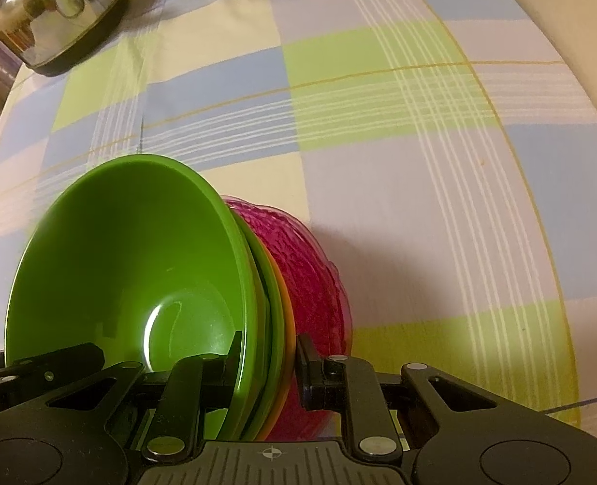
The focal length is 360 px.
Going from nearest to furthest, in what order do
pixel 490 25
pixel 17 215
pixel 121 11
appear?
pixel 490 25 → pixel 17 215 → pixel 121 11

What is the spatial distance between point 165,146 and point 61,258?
8.44 inches

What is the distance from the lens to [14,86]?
520 mm

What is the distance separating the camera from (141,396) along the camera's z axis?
3.13 inches

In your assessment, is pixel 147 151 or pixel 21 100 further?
pixel 21 100

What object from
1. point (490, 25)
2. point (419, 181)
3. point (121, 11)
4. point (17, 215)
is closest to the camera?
point (419, 181)

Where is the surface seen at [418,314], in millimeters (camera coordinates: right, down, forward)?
(79, 47, 226)

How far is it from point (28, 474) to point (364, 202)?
0.827 ft

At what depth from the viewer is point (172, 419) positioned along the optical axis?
0.063m

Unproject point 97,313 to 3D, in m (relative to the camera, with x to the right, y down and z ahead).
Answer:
(-0.103, 0.036, 0.163)

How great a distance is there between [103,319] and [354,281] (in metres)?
0.160

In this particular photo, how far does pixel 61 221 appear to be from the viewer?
142 mm

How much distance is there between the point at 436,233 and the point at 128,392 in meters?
0.221

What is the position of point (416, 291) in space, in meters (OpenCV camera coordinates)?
(0.079, 0.032, 0.231)

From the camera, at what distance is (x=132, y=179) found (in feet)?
0.461

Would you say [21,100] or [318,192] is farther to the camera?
[21,100]

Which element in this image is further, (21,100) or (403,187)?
(21,100)

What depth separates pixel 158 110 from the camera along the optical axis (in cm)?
35.7

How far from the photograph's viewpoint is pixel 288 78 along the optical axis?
323 millimetres

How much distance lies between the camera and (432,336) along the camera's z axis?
218mm

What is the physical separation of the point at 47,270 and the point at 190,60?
32.6 cm

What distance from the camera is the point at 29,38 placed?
38.4 cm

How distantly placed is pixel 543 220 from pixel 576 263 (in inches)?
1.63
